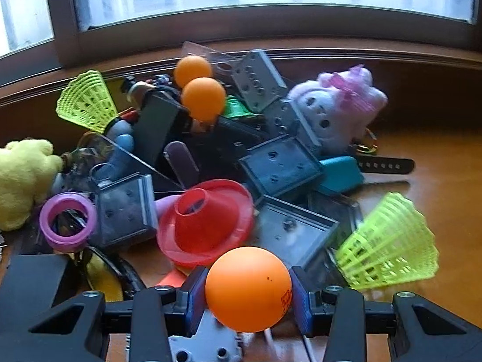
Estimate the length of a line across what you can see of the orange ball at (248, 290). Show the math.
True size ~ 3.4 cm
Opposite edges: (246, 246), (251, 331)
Apparent size = sqrt((251 - 246)**2 + (331 - 246)**2) = 85 px
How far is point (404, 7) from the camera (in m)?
0.523
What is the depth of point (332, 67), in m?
0.352
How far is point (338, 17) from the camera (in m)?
0.412
